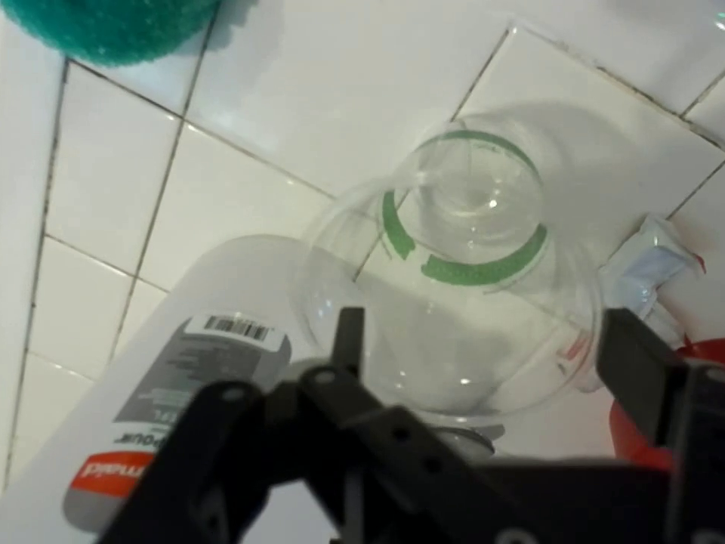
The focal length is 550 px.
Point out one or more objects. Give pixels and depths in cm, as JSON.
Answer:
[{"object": "crumpled packet", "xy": [646, 265], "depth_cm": 26.0}]

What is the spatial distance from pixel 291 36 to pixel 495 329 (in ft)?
0.602

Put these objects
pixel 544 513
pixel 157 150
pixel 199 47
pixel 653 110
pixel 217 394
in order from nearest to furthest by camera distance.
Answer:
1. pixel 544 513
2. pixel 217 394
3. pixel 653 110
4. pixel 199 47
5. pixel 157 150

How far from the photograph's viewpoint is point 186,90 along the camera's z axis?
10.37 inches

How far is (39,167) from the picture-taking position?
304 mm

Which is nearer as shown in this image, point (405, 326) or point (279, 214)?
point (279, 214)

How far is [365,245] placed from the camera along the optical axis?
0.293m

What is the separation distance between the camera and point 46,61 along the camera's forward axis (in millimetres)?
269

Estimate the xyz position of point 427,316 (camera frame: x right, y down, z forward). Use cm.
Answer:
(3.7, 2.5, 31.2)

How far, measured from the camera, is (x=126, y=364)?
22.3 centimetres

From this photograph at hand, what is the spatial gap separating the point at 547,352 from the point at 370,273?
11.0 cm

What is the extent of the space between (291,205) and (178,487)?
211 millimetres

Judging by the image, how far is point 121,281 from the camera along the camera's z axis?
340 mm

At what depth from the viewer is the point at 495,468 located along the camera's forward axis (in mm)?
92

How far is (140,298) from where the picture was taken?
34.5 centimetres

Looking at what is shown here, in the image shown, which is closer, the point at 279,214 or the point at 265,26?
the point at 265,26

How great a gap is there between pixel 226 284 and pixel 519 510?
207 millimetres

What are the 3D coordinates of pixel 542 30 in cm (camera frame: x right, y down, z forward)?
(7.2, -9.7, 21.9)
